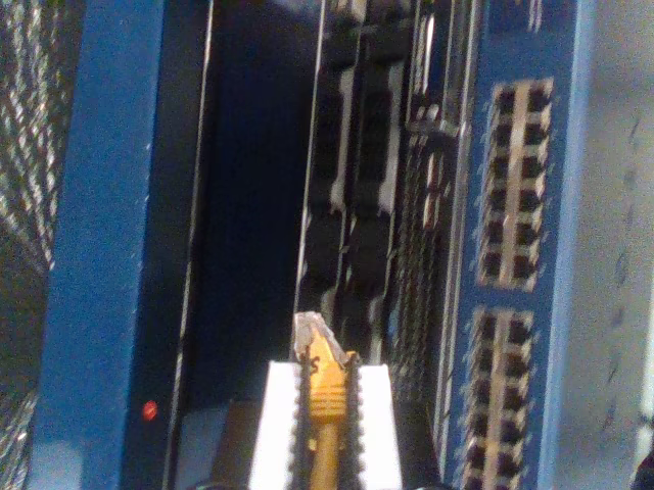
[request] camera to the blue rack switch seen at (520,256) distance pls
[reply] 26.9 cm
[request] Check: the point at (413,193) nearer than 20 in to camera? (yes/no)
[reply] yes
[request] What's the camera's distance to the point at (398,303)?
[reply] 29.0 cm
